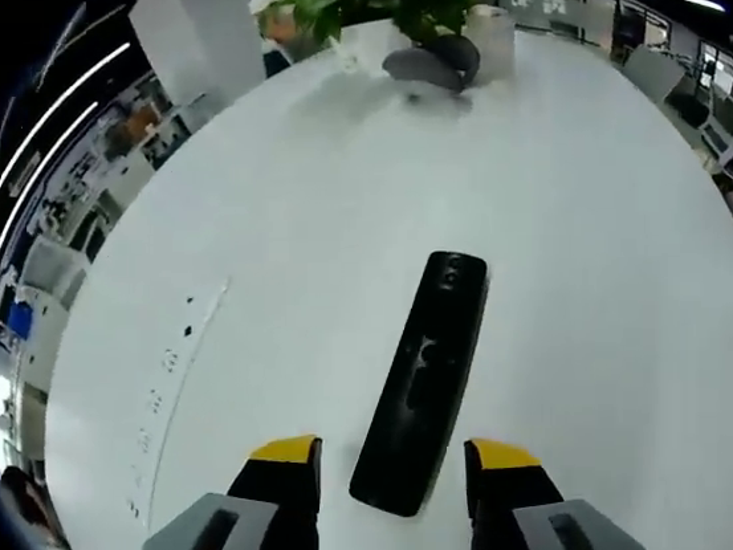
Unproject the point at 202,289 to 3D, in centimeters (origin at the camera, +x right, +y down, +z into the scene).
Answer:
(-15.8, 1.1, 23.5)

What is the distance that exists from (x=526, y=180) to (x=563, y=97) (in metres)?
0.273

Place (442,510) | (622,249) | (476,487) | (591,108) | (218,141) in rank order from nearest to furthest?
(476,487) < (442,510) < (622,249) < (591,108) < (218,141)

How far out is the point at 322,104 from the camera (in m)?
0.404

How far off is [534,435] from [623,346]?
0.281 feet

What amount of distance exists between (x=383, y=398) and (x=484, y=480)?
0.078 m

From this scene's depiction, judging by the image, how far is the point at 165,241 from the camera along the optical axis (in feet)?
1.026

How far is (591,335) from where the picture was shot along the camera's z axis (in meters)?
0.129

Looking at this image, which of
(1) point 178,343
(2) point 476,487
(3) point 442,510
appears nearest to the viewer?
(2) point 476,487

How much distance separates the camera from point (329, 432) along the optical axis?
0.470 feet

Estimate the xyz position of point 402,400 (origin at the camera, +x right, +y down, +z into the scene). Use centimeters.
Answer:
(1.7, 6.4, 13.2)

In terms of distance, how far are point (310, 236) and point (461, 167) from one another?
14.8 centimetres

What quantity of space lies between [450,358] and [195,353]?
0.201 metres

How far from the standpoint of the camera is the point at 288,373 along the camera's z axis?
0.557 ft

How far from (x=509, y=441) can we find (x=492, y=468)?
64 mm

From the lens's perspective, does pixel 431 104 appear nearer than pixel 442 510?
No

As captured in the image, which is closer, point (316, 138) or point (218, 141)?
point (316, 138)

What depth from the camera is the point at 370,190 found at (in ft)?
0.795

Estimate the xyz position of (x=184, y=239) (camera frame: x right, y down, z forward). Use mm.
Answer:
(-227, -49, 295)

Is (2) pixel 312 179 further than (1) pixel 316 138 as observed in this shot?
No

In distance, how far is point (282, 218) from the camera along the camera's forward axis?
254 millimetres

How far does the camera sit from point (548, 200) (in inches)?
7.54

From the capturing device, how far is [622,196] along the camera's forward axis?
0.575 feet
